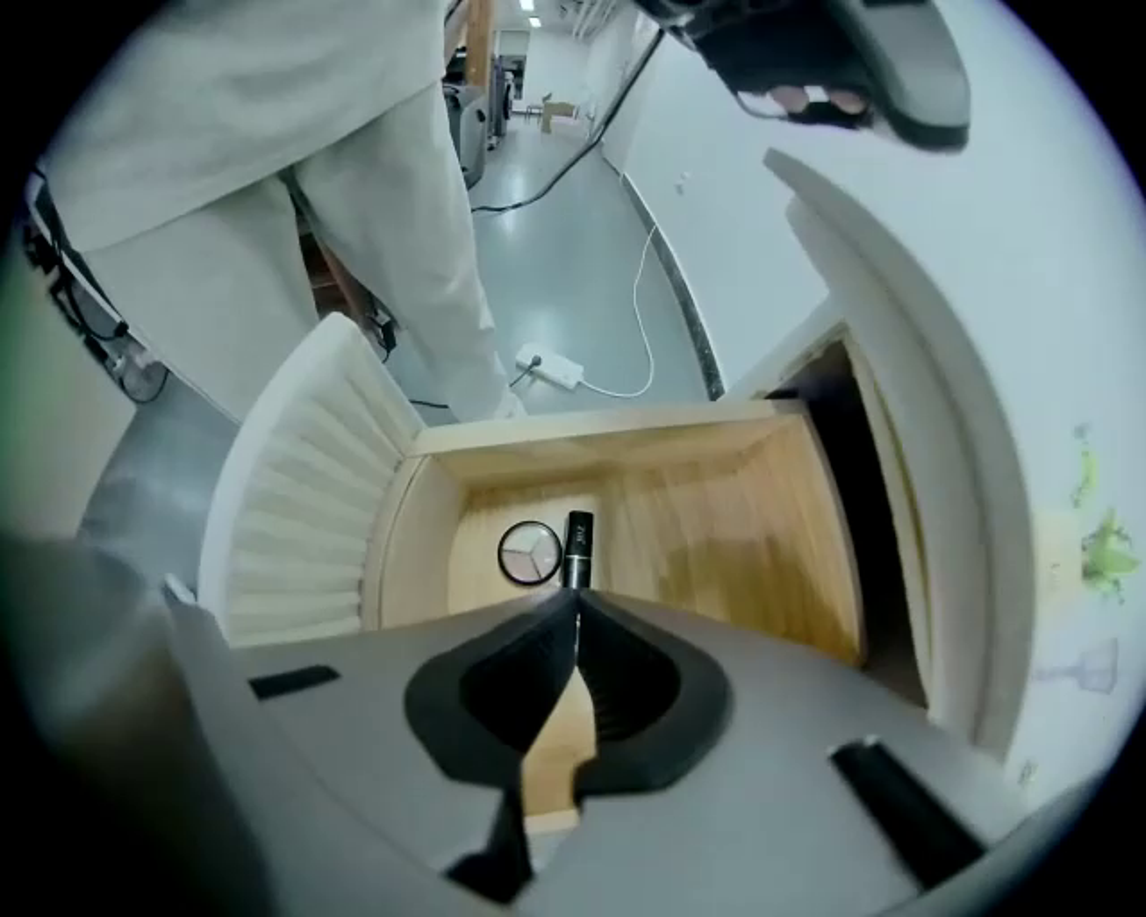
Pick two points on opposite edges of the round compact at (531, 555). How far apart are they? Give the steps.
Actual size ≈ 5.3 cm
Edge pixels: (498, 555), (563, 555)
Size in pixels = 563 - 498 = 65 px
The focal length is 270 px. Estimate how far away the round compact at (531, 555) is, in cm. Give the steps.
Distance from the camera = focal length × actual size / size in pixels = 270 × 5.3 / 65 = 22.0 cm
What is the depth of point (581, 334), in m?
1.011
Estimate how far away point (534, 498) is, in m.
0.230
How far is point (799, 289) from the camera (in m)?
0.558
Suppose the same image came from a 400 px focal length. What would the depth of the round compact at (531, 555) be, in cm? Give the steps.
Distance from the camera = focal length × actual size / size in pixels = 400 × 5.3 / 65 = 32.6 cm
